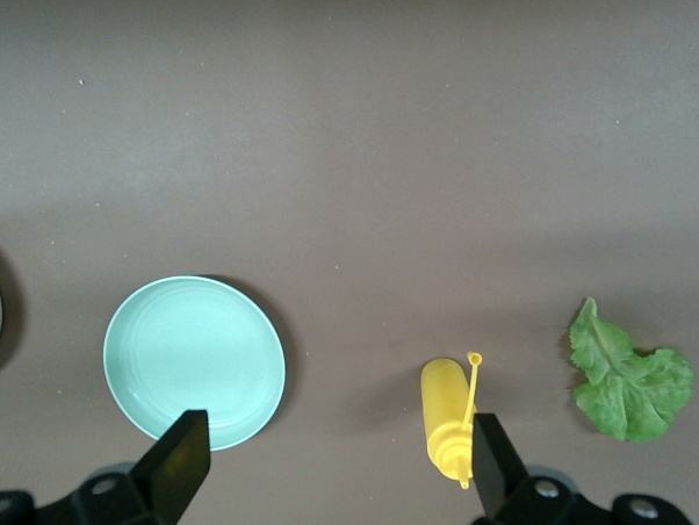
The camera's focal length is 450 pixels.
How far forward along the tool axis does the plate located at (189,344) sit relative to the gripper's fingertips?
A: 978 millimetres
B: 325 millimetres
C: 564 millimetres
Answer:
B
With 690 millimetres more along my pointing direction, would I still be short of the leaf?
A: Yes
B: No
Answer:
B
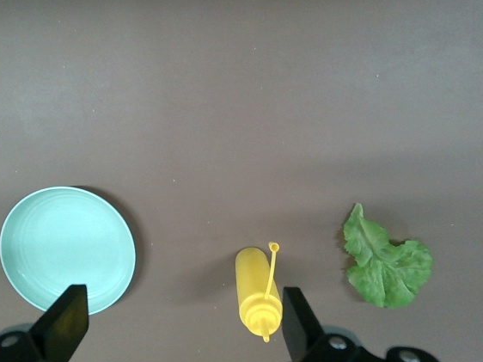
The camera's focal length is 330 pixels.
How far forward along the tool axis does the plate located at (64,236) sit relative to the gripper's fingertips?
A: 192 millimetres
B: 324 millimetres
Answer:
B
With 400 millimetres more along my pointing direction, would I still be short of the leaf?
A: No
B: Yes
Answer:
A
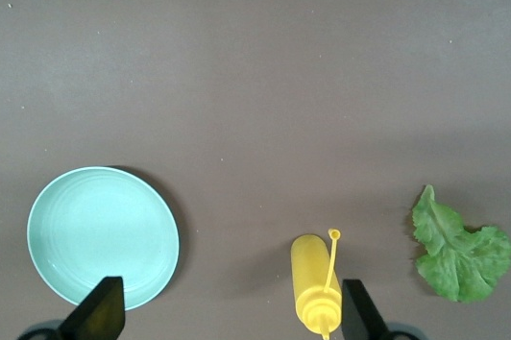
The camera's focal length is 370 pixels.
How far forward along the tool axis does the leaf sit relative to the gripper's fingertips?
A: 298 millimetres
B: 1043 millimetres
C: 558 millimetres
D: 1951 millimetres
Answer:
A
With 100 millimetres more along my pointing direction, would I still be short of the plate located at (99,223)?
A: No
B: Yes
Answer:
B
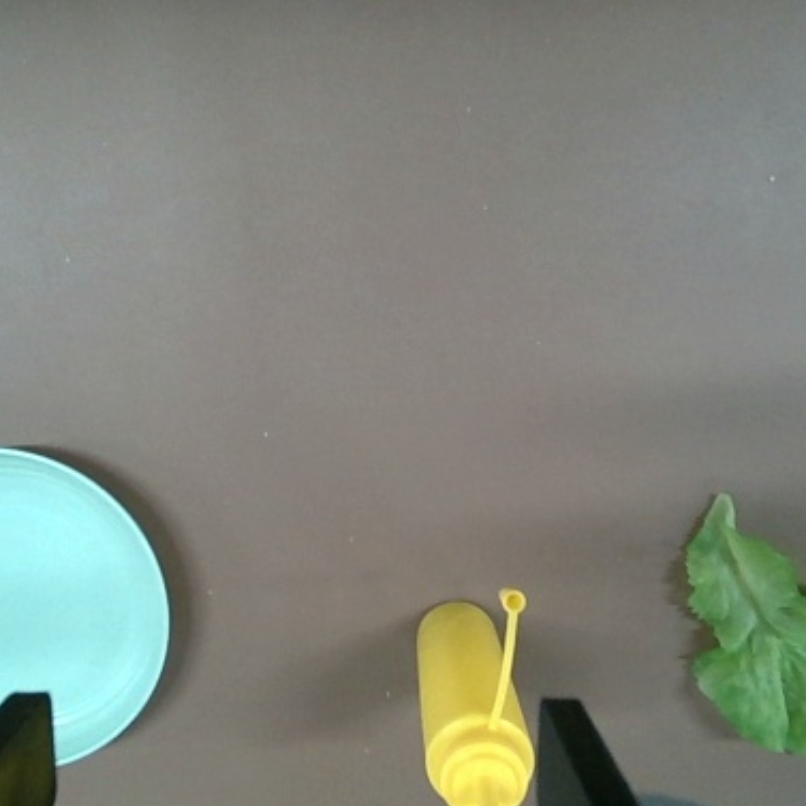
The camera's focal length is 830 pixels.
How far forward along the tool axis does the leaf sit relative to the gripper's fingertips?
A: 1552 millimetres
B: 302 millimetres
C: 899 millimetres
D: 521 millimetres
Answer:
B
